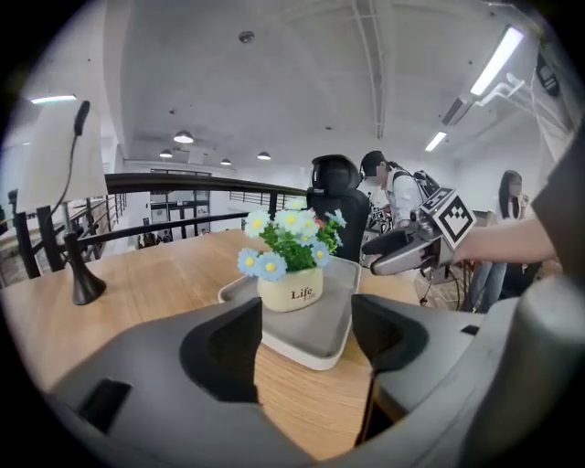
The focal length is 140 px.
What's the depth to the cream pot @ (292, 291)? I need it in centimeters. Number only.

21.8

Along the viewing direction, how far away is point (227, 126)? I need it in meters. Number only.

3.860

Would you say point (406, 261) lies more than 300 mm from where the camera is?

no

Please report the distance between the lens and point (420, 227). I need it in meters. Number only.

0.191

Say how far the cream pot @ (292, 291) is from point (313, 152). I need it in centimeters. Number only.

528.9

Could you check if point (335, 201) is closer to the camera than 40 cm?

no

